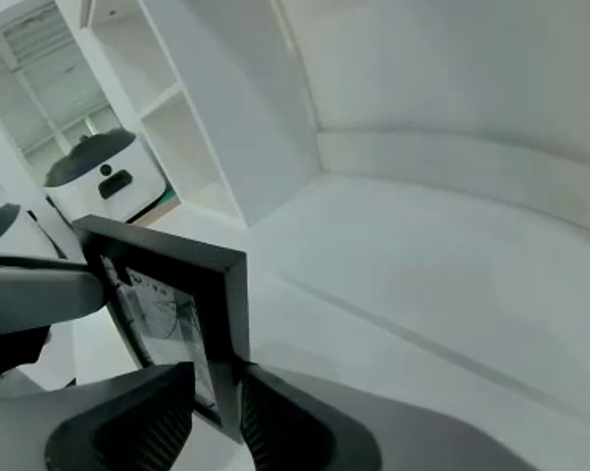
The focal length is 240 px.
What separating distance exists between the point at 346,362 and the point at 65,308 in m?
0.223

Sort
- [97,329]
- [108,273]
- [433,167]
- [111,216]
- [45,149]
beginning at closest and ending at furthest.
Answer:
[108,273]
[97,329]
[433,167]
[111,216]
[45,149]

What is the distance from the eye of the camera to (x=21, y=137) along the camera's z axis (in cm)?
202.7

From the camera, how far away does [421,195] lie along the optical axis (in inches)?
15.14

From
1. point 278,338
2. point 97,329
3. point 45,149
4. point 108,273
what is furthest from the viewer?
point 45,149

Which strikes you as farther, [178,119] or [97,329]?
[178,119]

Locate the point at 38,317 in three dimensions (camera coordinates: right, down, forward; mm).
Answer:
(-123, 43, 70)

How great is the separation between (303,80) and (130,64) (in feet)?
1.264

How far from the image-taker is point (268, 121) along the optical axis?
1.290 ft

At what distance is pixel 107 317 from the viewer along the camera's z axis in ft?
0.983

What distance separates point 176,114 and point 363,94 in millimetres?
422

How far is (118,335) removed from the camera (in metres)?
0.270

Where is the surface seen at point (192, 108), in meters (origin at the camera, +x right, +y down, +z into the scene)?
(-0.133, -0.182, 0.292)

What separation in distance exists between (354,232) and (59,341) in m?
1.219

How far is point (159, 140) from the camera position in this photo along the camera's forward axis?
48.7 centimetres

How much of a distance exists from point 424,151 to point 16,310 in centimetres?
49.1

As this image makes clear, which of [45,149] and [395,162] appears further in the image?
[45,149]

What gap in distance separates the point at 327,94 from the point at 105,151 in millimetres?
985

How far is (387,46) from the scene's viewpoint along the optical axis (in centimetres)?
31.6

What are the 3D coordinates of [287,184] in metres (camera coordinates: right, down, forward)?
(-0.012, -0.098, 0.465)

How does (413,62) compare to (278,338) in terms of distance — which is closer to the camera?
(278,338)

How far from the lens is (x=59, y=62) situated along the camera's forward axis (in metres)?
1.754

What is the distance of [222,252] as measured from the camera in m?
0.099
